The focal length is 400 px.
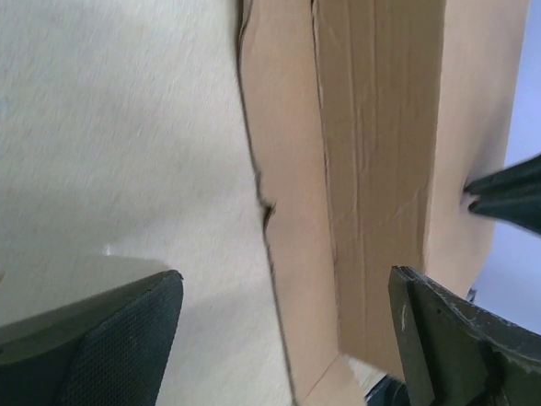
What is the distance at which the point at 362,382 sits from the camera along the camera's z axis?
35.0 centimetres

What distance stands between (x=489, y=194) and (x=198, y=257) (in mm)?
184

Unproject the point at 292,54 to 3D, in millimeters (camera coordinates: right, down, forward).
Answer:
(10, -68, 182)

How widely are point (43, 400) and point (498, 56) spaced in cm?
26.6

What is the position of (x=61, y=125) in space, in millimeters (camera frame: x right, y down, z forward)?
(-57, -21, 115)

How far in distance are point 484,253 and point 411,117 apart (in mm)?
216

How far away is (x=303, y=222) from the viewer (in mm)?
216

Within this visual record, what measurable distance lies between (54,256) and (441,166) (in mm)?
165

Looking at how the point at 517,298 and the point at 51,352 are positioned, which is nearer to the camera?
the point at 51,352

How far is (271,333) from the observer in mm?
218

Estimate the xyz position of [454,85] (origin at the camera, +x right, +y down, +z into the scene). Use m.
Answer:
(0.087, -0.055, 0.178)

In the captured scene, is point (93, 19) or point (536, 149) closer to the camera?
point (93, 19)

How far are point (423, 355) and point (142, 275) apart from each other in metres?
0.10

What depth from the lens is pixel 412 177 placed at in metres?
0.19

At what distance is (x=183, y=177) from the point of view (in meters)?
0.15

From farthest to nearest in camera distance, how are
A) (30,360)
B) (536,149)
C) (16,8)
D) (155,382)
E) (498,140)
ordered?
(536,149)
(498,140)
(155,382)
(16,8)
(30,360)

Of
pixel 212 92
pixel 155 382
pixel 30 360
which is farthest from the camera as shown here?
pixel 212 92

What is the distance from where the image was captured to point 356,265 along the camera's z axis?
238 mm

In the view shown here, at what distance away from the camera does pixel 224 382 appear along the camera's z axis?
7.69 inches

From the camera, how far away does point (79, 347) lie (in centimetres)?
8.3

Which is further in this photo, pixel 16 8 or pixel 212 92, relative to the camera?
pixel 212 92

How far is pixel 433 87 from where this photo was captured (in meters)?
0.17

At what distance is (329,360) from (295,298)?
0.280 ft
